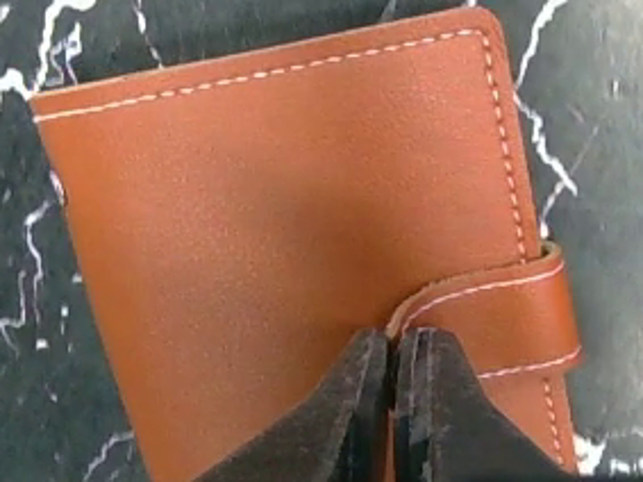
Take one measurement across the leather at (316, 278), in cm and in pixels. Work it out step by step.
Actual span ≈ 7.7 cm
Opposite edges: (99, 323), (538, 234)
Span in pixels = sqrt((538 - 99)^2 + (323 - 234)^2) = 448 px
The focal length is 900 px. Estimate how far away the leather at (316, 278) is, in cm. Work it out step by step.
Distance = focal length * actual span / span in pixels = 900 * 7.7 / 448 = 15.5 cm
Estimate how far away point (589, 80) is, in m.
0.154
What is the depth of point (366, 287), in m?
0.151
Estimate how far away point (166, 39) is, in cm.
15.8
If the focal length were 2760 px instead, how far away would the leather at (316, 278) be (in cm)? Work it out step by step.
Distance = focal length * actual span / span in pixels = 2760 * 7.7 / 448 = 47.4 cm
